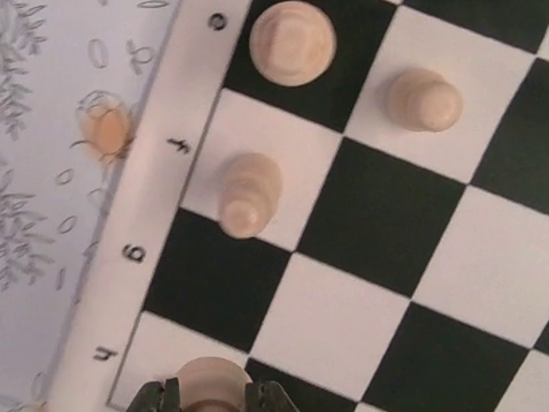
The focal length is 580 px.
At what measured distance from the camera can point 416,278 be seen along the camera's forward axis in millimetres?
176

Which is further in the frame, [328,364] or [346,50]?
[328,364]

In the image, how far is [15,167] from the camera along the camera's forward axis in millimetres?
176

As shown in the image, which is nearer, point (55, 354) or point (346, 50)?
point (346, 50)

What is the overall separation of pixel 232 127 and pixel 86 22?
0.053 metres

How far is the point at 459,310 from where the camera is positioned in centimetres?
17.8

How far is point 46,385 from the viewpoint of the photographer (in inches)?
7.61

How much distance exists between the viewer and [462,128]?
16.6cm

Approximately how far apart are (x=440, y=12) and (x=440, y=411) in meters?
0.117

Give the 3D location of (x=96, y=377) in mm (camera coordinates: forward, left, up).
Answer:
(189, 60, -58)

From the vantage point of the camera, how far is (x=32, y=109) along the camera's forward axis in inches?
6.76

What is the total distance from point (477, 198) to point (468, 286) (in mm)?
26

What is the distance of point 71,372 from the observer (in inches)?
7.45

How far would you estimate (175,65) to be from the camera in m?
0.165

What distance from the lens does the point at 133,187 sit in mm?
174

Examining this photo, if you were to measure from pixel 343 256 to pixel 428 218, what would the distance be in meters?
0.026

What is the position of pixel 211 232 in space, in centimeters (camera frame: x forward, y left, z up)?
(17.6, 1.9, -0.8)

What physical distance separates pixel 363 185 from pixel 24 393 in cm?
13.6

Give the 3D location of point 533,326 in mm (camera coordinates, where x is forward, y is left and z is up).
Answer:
(178, -74, -35)

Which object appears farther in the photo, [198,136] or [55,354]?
[55,354]
